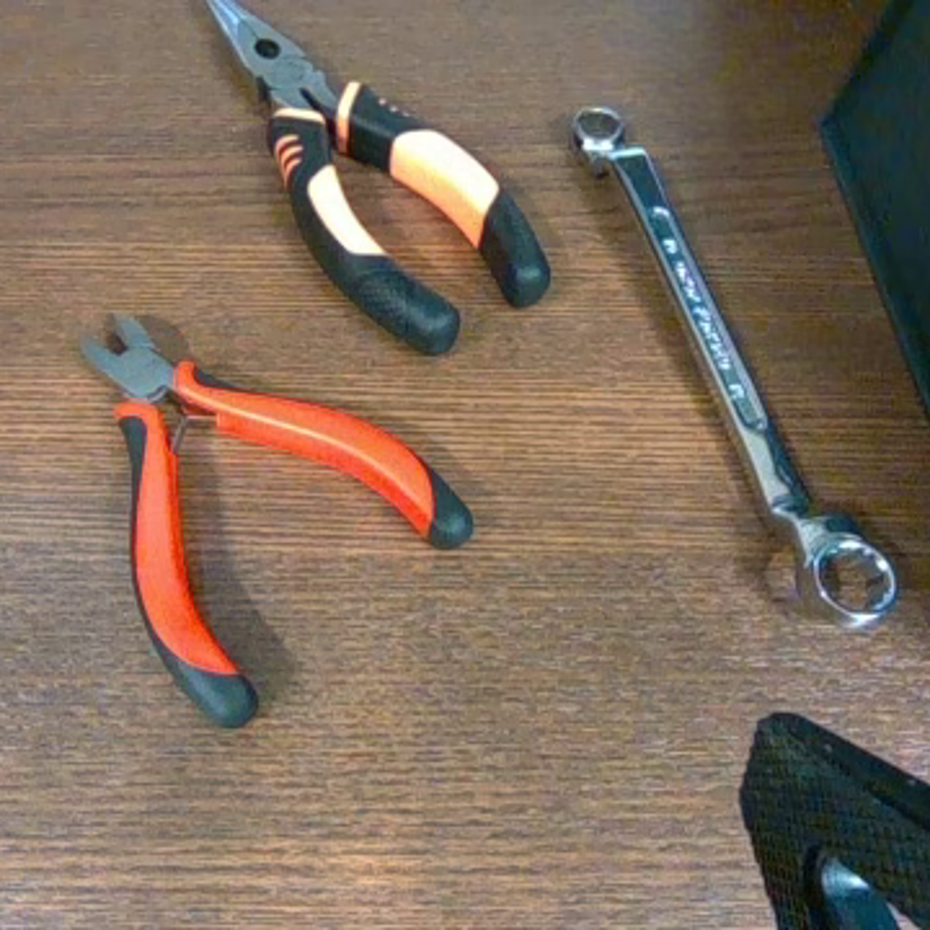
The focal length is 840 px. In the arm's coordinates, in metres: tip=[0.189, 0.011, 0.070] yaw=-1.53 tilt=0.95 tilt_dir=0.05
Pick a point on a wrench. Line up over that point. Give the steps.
Wrench: at (838, 559)
Going straight down, the gripper lands at: (357, 830)
Offset right in the picture ~ 0.112 m
Offset up in the picture ~ 0.058 m
Picture right, in the arm's axes = (cos(yaw), sin(yaw)) = (cos(-1.53), sin(-1.53)) = (0.041, -0.999)
Picture up, in the arm's axes = (-sin(yaw), cos(yaw)) = (0.999, 0.041)
Move = offset right * picture right + offset up * picture up = 0.112 * (0.041, -0.999) + 0.058 * (0.999, 0.041) = (0.063, -0.110) m
Target = tip + move = (0.189, 0.011) + (0.063, -0.110) = (0.252, -0.099) m
Distance to move = sqrt(0.063**2 + (-0.110)**2) = 0.127 m
Lined up to begin with (within 0.02 m)? 0.127 >= 0.02, so no
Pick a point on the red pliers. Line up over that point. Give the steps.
Red pliers: at (298, 427)
Going straight down, the gripper lands at: (357, 830)
Offset right in the picture ~ -0.014 m
Offset up in the picture ~ 0.088 m
Picture right, in the arm's axes = (cos(yaw), sin(yaw)) = (cos(-1.53), sin(-1.53)) = (0.041, -0.999)
Picture up, in the arm's axes = (-sin(yaw), cos(yaw)) = (0.999, 0.041)
Move = offset right * picture right + offset up * picture up = -0.014 * (0.041, -0.999) + 0.088 * (0.999, 0.041) = (0.087, 0.018) m
Target = tip + move = (0.189, 0.011) + (0.087, 0.018) = (0.276, 0.029) m
Distance to move = sqrt(0.087**2 + 0.018**2) = 0.089 m
Lined up to begin with (within 0.02 m)? 0.089 >= 0.02, so no
